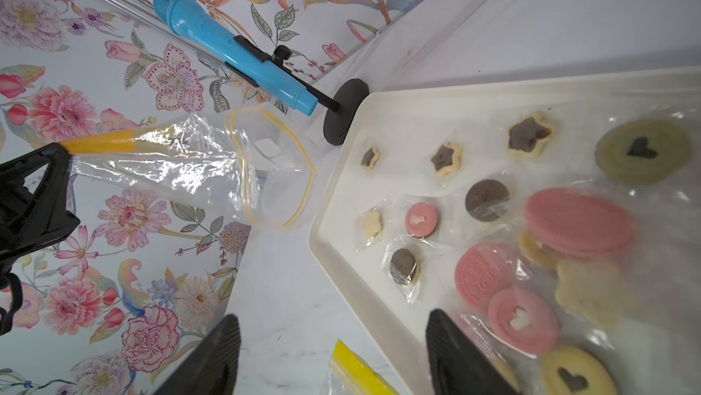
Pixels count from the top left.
- Suppose the image is mirrored across its vertical midline. Is the blue microphone at pixel (179, 10) then right or left of centre? Format: JSON
- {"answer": "right"}
- Splitting the image down the middle and listing items per half, on which half's list, right or left, does the blue microphone at pixel (179, 10) not appear? Format: JSON
- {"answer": "right"}
